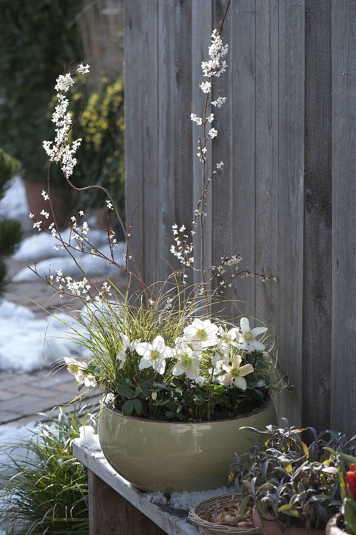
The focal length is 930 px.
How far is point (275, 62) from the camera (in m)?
1.99
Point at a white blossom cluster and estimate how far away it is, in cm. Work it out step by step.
Position in the image: (206, 86)
Endpoints: (201, 161), (217, 31)
Apparent span = √((217 - 201)² + (161 - 31)²) = 131 px
Real span ≈ 28.6 cm
Depth = focal length · real span / apparent span = 930 · 28.6 / 131 = 203.0 cm
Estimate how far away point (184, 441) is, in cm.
175.7
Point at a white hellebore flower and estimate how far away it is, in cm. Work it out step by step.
Position in the image: (154, 354)
Endpoints: (136, 352), (174, 353)
Apparent span = √((174 - 136)² + (353 - 352)²) = 38 px
Real span ≈ 7.2 cm
Depth = focal length · real span / apparent span = 930 · 7.2 / 38 = 176.2 cm
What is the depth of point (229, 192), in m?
2.23
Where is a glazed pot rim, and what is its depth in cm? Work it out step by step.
Position in the image: (190, 423)
Endpoints: (102, 407), (269, 407)
Apparent span = 269 - 102 = 167 px
Real span ≈ 33.2 cm
Depth = focal length · real span / apparent span = 930 · 33.2 / 167 = 184.9 cm
